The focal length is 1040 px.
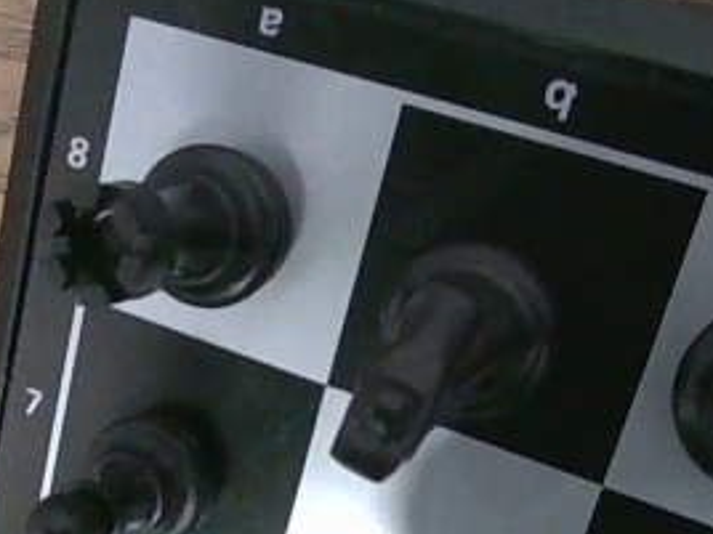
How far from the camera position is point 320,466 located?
116 millimetres

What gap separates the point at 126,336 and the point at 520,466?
0.159ft

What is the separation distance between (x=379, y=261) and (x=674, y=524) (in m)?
0.041

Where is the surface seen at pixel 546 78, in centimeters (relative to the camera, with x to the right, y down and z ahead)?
(1.9, -1.8, 10.4)

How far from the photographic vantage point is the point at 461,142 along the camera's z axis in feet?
0.351

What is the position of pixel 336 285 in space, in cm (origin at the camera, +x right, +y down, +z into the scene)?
(-0.2, 0.2, 11.3)

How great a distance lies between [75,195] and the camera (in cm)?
12.2

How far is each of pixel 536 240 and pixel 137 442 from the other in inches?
1.97

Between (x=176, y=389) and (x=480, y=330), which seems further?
(x=176, y=389)

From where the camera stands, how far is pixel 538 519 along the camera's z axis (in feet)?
0.356

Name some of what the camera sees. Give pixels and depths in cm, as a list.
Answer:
- knight (442, 346): 8.3 cm
- rook (184, 227): 10.1 cm

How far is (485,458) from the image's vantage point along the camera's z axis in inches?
4.31

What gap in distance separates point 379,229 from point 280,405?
2.3cm

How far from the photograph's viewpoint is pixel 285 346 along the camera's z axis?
0.116 m

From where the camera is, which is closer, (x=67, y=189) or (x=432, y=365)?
(x=432, y=365)

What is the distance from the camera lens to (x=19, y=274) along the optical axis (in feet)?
0.412

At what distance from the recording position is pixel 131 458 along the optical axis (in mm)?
116
